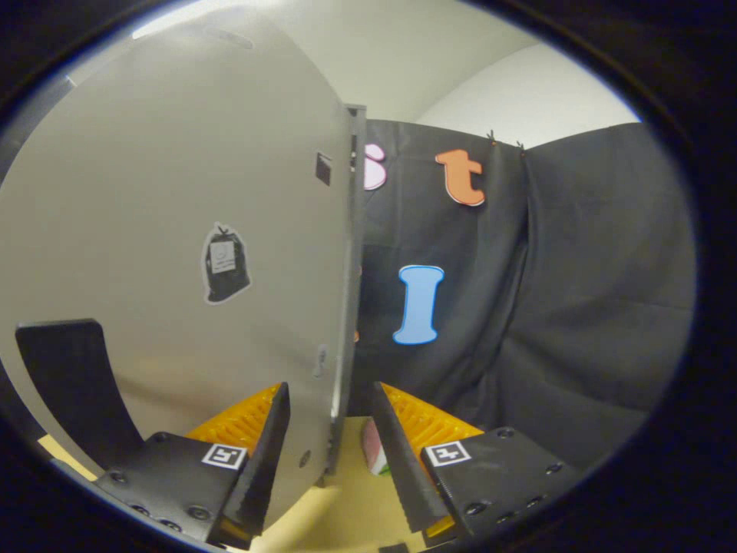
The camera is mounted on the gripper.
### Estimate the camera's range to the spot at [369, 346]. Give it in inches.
about 33.5 in

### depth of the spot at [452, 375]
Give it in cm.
about 88.6 cm

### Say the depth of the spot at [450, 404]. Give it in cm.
about 91.1 cm

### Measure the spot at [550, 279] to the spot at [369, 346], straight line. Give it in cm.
about 73.3 cm

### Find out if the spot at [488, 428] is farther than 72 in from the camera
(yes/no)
no

